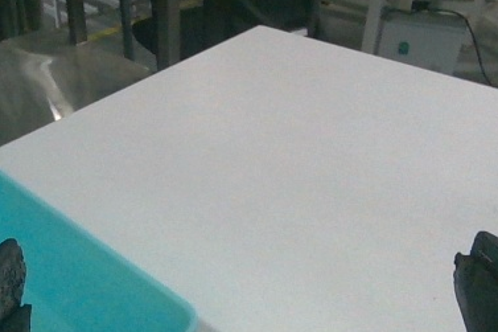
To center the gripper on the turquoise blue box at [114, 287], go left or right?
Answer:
Pretty sure it's left.
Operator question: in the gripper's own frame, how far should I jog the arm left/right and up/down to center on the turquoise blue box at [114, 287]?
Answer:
You'd move 59 mm left and 171 mm down.
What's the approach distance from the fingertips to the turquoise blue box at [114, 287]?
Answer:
Approx. 147 mm.
